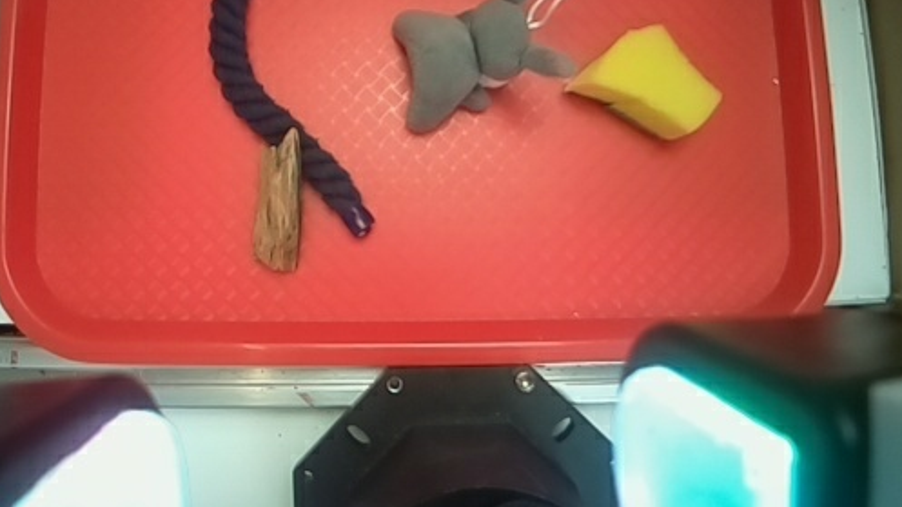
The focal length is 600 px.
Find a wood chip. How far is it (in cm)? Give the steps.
Pixel: (278, 204)
Edges: (274, 271), (282, 141)
Apparent size = sqrt((282 - 274)**2 + (271 - 141)**2) = 130 px
Physical size ~ 6.1 cm
Depth = focal length * physical size / apparent size = 600 * 6.1 / 130 = 28.2 cm
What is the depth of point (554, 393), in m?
0.28
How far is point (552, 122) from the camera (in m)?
0.30
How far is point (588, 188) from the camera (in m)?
0.30
